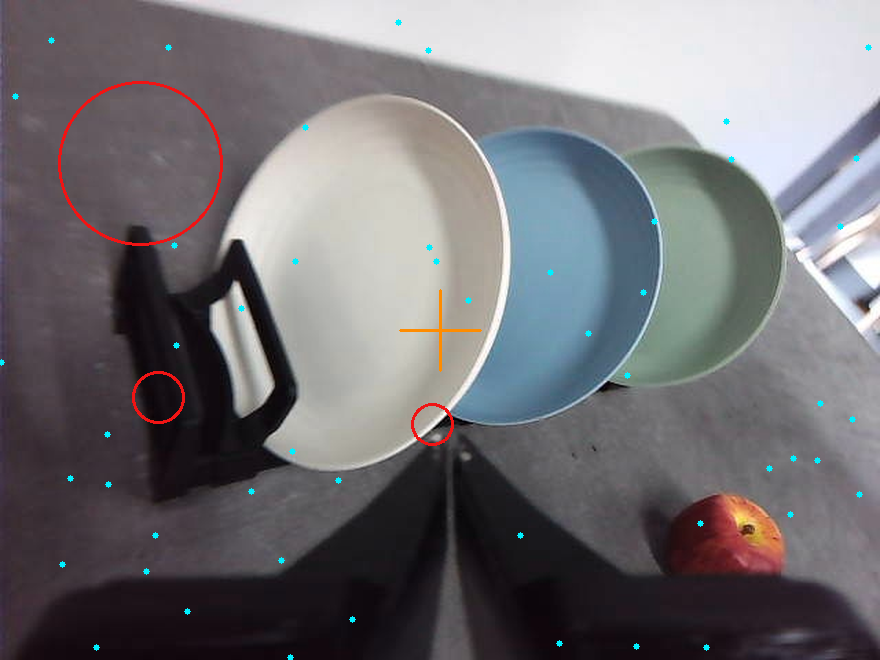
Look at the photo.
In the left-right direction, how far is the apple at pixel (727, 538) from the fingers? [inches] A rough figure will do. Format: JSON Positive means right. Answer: {"right_in": 7}
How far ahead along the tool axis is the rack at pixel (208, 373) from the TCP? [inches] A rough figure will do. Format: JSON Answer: {"answer_in": 9}
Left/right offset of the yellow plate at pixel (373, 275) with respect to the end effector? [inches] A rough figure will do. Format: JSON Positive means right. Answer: {"right_in": -2}
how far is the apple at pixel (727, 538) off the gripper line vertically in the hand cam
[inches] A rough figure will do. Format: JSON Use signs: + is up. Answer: {"up_in": -8}
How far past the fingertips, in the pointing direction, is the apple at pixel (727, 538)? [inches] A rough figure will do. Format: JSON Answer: {"answer_in": 9}
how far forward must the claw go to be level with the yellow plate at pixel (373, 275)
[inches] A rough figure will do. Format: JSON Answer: {"answer_in": 9}
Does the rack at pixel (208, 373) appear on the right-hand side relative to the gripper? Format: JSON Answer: {"answer": false}
